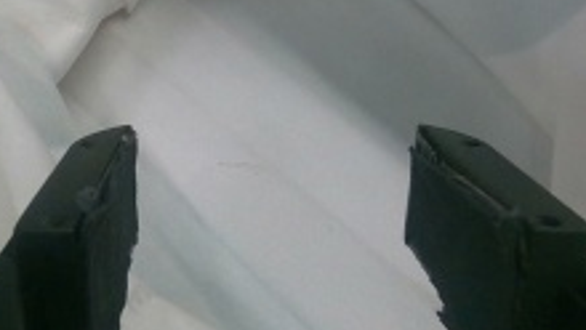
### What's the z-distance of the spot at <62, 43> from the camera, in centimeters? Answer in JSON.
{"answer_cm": 20.4}

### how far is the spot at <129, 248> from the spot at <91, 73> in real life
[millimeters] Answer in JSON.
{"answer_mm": 163}

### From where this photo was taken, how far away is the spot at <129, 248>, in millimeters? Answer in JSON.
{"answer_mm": 94}

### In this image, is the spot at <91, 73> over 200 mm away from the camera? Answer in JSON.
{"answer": true}

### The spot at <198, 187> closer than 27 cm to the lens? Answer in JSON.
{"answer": true}

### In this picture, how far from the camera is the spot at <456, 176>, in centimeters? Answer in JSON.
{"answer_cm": 9.0}

